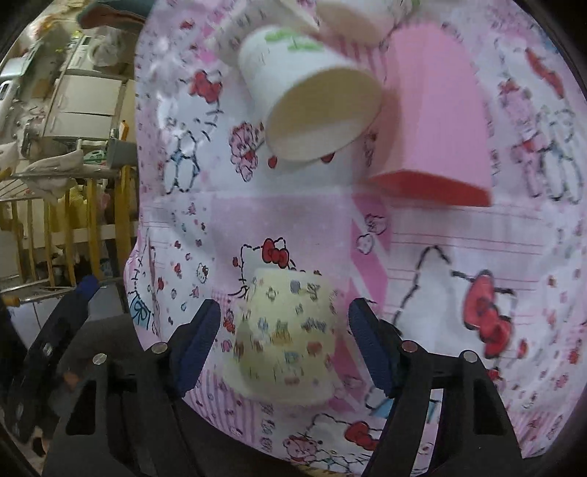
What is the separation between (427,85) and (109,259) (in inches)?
80.91

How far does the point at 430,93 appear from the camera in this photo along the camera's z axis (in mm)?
66

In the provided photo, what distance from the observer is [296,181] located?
159mm

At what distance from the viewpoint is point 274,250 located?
176 mm

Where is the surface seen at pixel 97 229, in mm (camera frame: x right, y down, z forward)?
(-1244, -100, 1125)

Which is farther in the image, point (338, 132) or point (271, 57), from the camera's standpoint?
point (338, 132)

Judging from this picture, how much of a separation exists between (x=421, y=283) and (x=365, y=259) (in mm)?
41

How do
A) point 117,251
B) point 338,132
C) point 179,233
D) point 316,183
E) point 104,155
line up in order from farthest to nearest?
1. point 104,155
2. point 117,251
3. point 179,233
4. point 316,183
5. point 338,132

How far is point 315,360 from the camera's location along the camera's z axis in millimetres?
103

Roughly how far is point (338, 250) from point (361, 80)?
107mm

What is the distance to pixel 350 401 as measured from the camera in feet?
0.454

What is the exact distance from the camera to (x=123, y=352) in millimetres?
220

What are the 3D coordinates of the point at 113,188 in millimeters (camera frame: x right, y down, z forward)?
(-1392, -456, 1414)

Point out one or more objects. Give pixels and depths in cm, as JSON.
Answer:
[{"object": "cream patterned paper cup", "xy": [286, 338], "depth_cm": 10.5}]

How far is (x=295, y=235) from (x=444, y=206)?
10.6 cm

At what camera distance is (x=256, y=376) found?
99mm

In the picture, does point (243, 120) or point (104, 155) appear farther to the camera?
point (104, 155)

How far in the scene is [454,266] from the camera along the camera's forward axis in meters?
0.111
